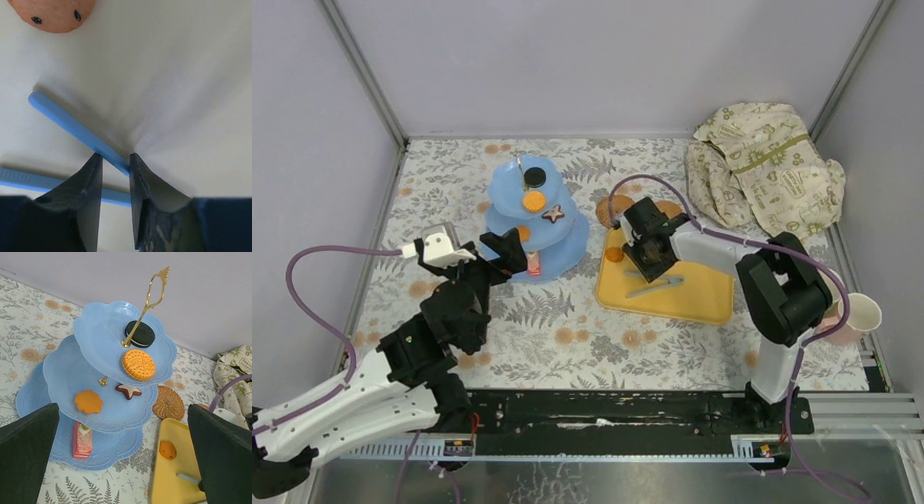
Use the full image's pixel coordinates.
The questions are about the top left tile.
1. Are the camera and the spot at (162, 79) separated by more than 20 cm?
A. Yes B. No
B. No
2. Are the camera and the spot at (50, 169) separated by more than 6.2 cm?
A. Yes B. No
A. Yes
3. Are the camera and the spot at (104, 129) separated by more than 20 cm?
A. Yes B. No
B. No
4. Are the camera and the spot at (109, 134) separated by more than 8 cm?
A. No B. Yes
B. Yes
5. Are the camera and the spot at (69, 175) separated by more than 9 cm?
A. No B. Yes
B. Yes
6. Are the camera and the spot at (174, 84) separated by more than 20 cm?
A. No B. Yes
A. No
